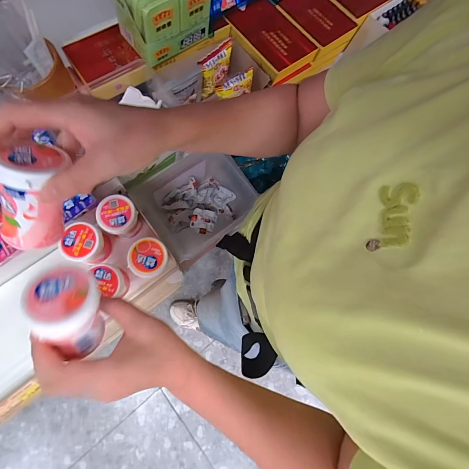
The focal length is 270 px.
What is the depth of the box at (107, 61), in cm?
46.3
